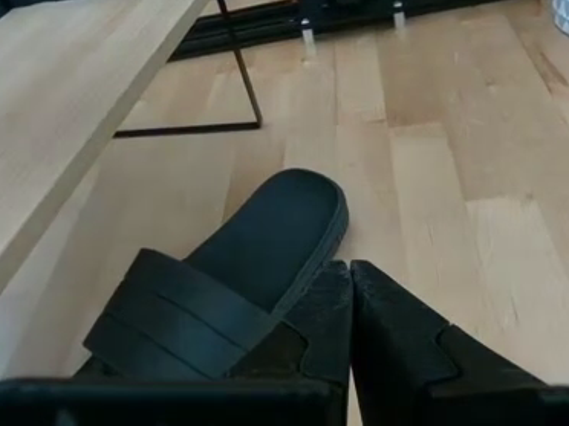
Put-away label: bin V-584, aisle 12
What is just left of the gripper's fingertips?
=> It is a black slide sandal.
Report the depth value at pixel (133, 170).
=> 0.49 m.
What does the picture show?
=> A black slide sandal lies on a light wood floor near a wooden surface with a thin black metal leg, with dark gripper fingers in front.
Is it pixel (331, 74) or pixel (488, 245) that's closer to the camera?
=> Pixel (488, 245).
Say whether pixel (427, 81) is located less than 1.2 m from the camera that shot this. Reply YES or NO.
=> YES.
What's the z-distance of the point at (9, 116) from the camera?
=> 0.29 m.
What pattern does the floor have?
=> Wood-grain planks
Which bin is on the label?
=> V-584
